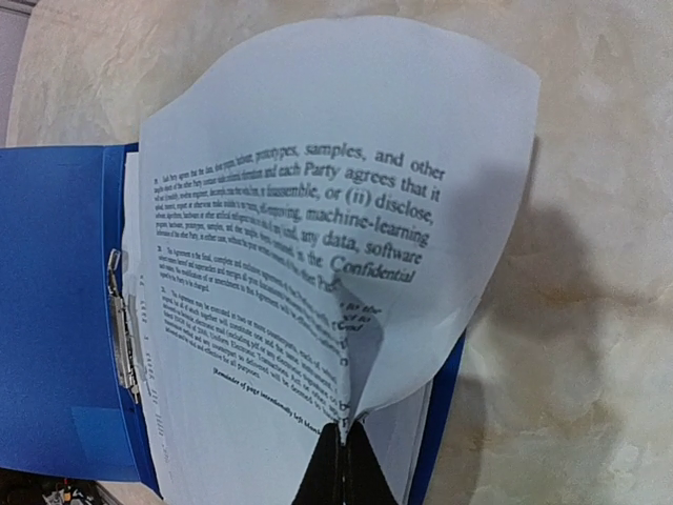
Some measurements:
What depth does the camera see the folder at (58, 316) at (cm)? 22.6
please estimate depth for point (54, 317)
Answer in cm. 22.4
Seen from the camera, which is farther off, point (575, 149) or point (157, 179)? point (157, 179)
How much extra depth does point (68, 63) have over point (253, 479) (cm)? 11.8
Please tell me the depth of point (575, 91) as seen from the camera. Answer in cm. 11.1
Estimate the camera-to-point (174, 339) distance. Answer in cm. 16.8
